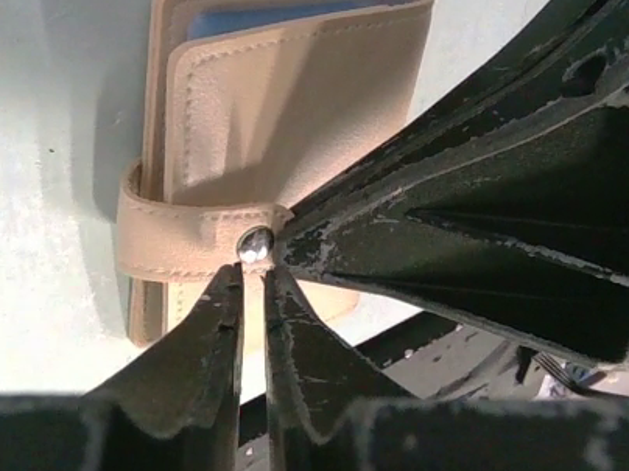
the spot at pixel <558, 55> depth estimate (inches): 5
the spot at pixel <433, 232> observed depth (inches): 6
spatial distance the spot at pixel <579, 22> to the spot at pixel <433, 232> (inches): 2
